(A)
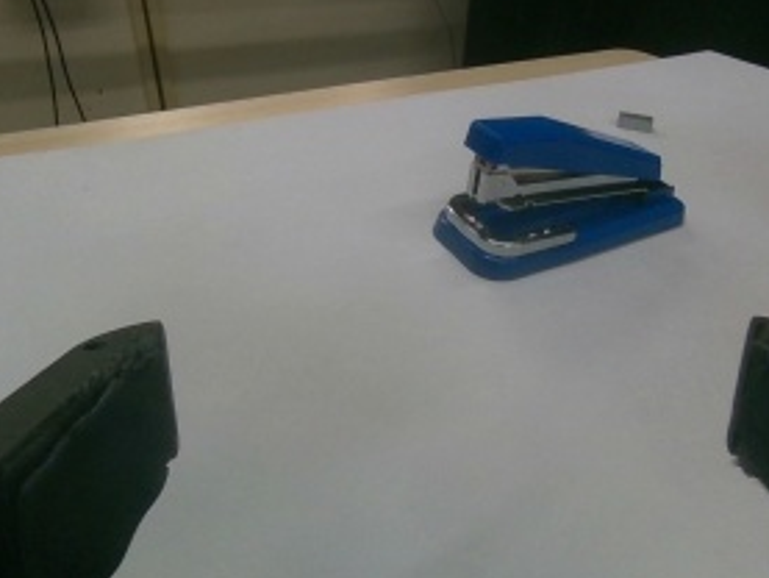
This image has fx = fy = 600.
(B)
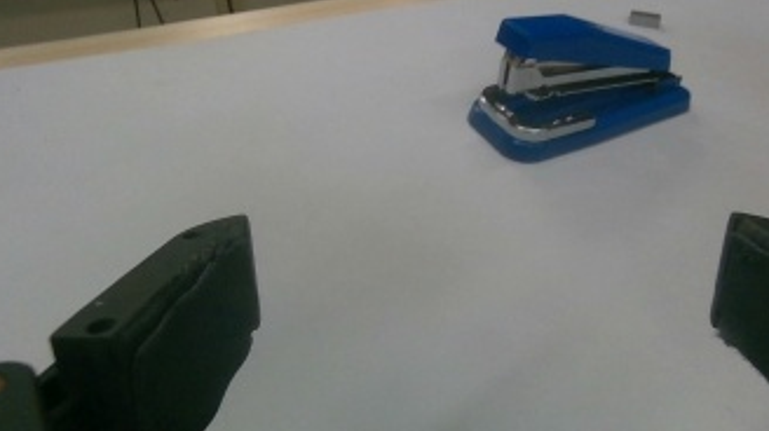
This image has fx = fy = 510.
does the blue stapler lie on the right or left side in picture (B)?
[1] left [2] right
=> 2
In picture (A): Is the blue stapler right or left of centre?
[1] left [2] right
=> 2
